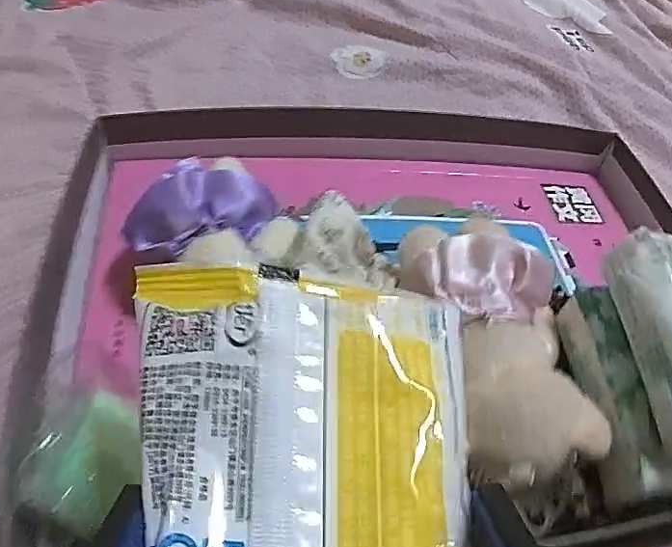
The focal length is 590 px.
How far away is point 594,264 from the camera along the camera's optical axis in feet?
0.971

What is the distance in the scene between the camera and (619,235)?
313 millimetres

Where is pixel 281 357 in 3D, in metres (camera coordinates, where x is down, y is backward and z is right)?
(0.016, -0.113, -0.011)

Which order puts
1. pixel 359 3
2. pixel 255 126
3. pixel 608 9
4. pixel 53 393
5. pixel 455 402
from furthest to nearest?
pixel 608 9 → pixel 359 3 → pixel 255 126 → pixel 53 393 → pixel 455 402

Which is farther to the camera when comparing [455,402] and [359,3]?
[359,3]

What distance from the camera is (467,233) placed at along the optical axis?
0.212 meters

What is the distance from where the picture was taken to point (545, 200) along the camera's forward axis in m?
0.325

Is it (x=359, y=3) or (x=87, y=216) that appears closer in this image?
(x=87, y=216)

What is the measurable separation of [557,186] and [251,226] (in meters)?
0.199

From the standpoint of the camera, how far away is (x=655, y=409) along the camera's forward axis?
6.49 inches

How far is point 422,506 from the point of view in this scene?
0.105 meters

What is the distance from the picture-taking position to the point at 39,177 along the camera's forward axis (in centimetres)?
28.6

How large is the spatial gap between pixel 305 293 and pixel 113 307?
15.0 cm

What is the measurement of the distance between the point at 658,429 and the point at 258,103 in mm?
281

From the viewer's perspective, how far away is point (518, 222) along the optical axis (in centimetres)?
30.9

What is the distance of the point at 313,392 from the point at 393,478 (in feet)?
0.074

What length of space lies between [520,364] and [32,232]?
228 mm

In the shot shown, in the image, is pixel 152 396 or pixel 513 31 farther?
pixel 513 31

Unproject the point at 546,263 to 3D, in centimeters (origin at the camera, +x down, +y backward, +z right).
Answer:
(-0.5, -20.5, 7.6)

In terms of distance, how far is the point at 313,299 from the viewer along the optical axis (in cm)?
12.0

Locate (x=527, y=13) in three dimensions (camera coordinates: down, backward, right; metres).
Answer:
(-0.233, -0.471, 0.169)

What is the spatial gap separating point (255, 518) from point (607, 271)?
15.2 centimetres

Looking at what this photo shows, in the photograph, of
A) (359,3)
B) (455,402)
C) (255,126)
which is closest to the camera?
(455,402)
